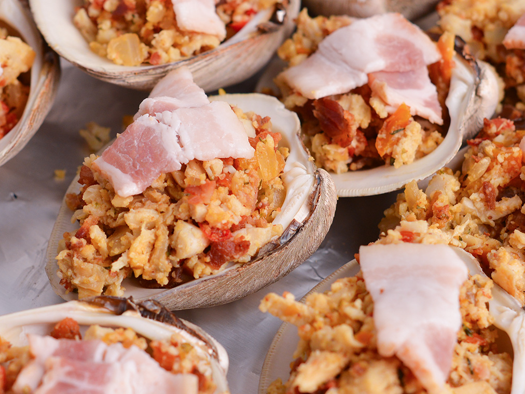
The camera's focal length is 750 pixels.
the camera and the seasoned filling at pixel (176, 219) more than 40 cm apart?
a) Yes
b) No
b) No
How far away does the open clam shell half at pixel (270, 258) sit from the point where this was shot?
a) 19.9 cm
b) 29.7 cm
a) 19.9 cm
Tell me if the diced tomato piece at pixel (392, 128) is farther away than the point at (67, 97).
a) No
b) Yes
a) No
